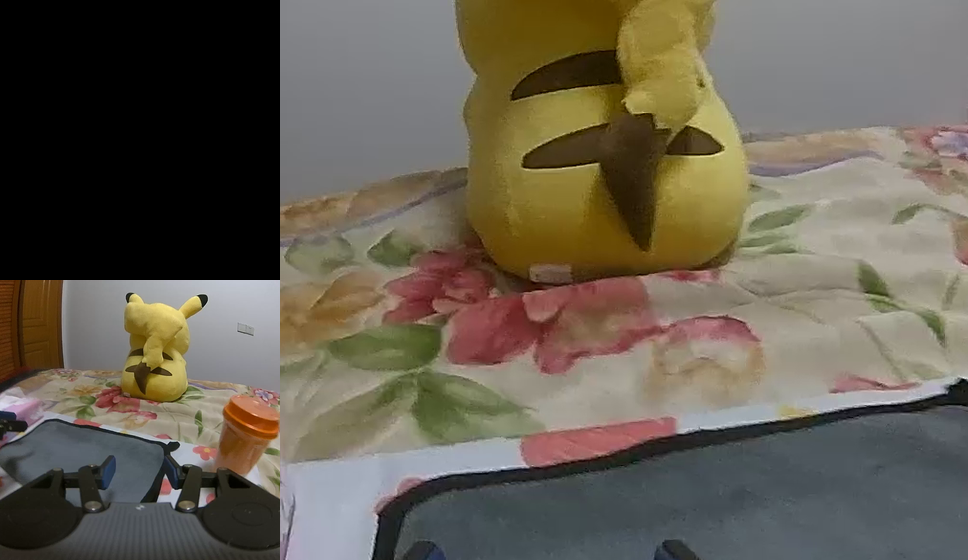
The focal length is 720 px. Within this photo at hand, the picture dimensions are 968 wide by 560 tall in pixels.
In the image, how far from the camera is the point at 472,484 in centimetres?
28.8

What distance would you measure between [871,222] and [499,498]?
1.655ft

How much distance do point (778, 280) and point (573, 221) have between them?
0.164 metres

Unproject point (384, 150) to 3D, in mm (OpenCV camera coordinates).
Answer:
(-499, -288, 1444)

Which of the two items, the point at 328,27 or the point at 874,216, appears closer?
the point at 874,216

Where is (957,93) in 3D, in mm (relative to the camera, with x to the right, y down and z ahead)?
(901, -527, 1741)

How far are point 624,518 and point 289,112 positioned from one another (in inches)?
54.06

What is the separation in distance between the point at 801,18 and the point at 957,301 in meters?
1.244

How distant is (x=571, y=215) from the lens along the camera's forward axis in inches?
20.11

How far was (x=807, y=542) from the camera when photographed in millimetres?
251

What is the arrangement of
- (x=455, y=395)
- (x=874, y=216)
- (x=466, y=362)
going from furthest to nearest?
(x=874, y=216) > (x=466, y=362) > (x=455, y=395)

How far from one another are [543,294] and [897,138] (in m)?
0.612

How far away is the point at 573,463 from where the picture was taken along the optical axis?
30.3cm

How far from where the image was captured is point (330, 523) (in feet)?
0.909

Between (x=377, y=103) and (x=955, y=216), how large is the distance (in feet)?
3.769

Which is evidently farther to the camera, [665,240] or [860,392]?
[665,240]

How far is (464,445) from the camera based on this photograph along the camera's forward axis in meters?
0.331

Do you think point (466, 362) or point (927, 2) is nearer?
point (466, 362)

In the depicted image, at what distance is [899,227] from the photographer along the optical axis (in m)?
0.655

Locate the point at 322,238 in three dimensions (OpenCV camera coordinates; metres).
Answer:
(-0.297, -0.048, 0.664)

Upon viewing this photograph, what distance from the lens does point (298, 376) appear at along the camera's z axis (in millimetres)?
432

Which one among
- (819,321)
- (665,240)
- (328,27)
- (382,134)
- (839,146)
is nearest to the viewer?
(819,321)

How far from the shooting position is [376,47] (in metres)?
1.359
